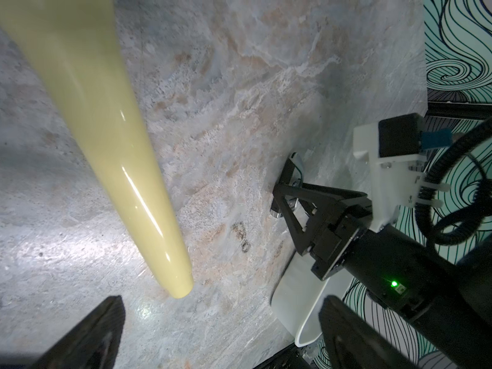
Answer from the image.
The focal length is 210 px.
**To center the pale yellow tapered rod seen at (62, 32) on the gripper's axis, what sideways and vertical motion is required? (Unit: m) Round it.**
0.06 to the left, 0.10 up

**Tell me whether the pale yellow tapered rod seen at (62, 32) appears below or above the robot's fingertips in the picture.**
above

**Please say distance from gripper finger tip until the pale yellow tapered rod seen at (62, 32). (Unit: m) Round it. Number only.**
0.12

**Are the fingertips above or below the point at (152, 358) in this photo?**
above

